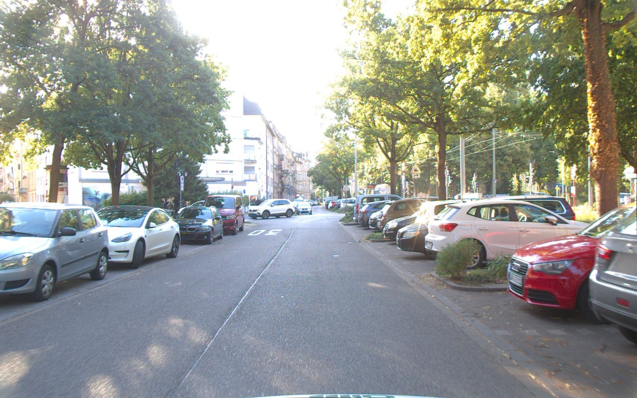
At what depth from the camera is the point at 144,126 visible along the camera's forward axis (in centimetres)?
2179

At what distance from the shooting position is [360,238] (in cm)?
2351

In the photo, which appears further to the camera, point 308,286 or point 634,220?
point 308,286

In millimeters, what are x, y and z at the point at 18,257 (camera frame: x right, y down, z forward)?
(-4587, 883, 8038)

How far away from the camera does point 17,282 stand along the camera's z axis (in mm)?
8009

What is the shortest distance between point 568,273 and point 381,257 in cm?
865

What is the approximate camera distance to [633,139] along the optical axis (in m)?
19.1

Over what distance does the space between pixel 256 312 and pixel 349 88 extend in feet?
44.5

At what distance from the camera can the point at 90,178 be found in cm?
6319

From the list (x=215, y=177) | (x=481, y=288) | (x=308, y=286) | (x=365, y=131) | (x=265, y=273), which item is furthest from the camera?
(x=215, y=177)

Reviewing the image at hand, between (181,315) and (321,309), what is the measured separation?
1.89m

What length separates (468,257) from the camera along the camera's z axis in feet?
31.2

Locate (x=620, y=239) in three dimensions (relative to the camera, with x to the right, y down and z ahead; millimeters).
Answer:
(2787, 388, 5030)

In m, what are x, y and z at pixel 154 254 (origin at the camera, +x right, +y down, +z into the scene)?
(-4.45, 1.47, 14.05)

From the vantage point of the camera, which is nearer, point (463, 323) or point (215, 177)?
point (463, 323)

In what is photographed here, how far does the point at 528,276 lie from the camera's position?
6.96 m

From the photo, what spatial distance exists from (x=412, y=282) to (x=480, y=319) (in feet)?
10.7

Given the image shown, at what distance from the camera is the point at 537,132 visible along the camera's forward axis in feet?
62.3

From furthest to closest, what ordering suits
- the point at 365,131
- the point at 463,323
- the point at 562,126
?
the point at 365,131, the point at 562,126, the point at 463,323

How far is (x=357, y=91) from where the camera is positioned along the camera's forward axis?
18.8 metres

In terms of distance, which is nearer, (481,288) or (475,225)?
(481,288)

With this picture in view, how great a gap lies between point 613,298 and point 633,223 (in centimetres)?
73

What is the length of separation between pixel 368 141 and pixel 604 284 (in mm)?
32709
